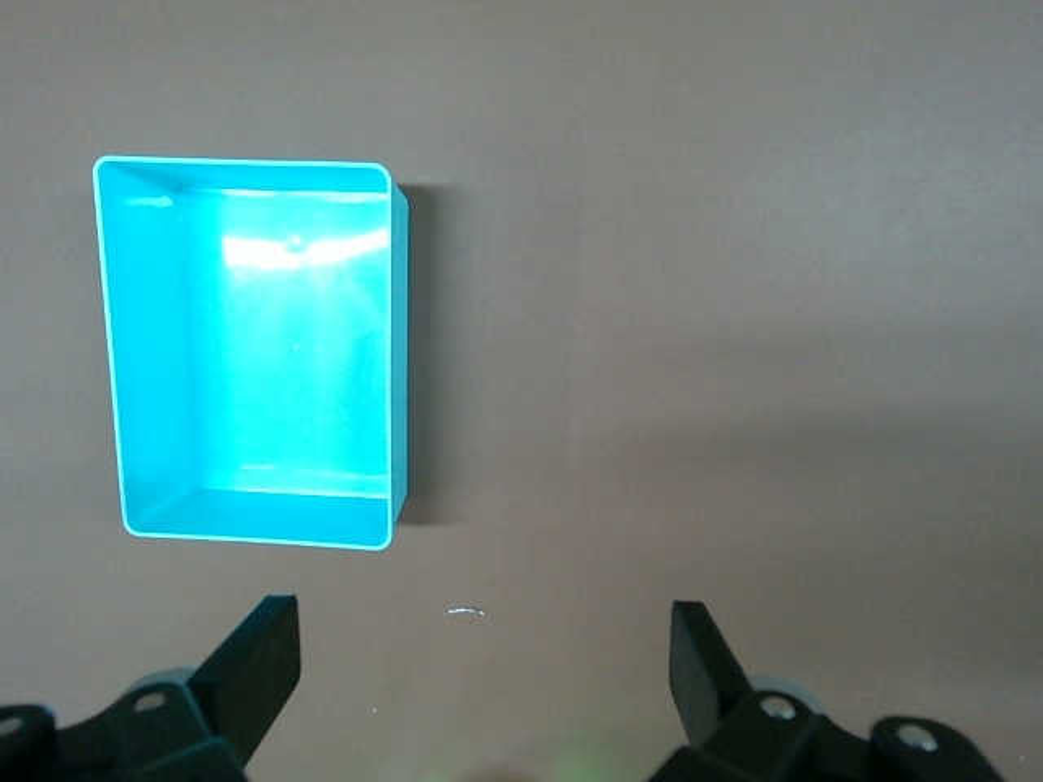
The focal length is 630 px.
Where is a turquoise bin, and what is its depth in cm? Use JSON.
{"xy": [255, 272], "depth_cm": 60.7}
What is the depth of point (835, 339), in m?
0.60
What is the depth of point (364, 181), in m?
0.54
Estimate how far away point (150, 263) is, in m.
0.56
